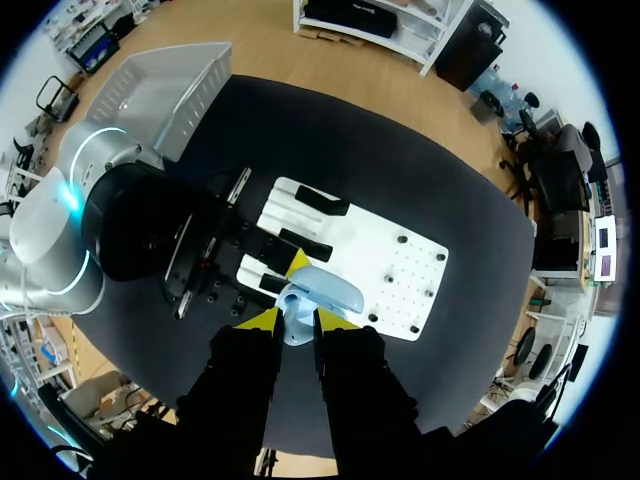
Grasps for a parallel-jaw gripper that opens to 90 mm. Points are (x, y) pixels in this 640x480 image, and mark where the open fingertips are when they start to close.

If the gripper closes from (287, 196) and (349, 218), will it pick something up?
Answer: Yes

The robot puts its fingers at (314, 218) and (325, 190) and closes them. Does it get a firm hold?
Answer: Yes

